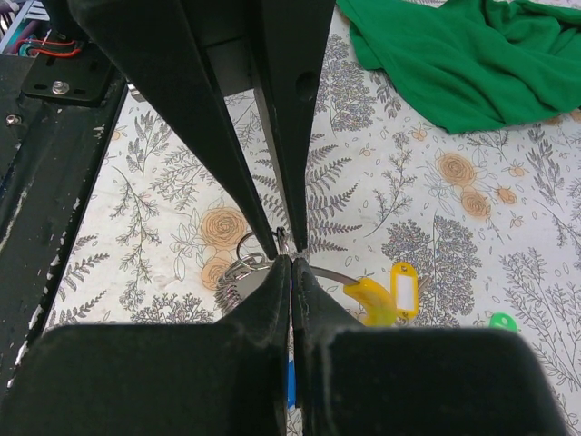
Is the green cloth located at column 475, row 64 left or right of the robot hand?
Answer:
Confirmed: right.
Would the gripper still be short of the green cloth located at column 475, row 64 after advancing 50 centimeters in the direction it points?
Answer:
no
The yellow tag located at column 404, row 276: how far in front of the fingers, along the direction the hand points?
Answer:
About 0.073 meters along the axis.
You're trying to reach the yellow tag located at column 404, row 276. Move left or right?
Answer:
Right, as far as I can tell.
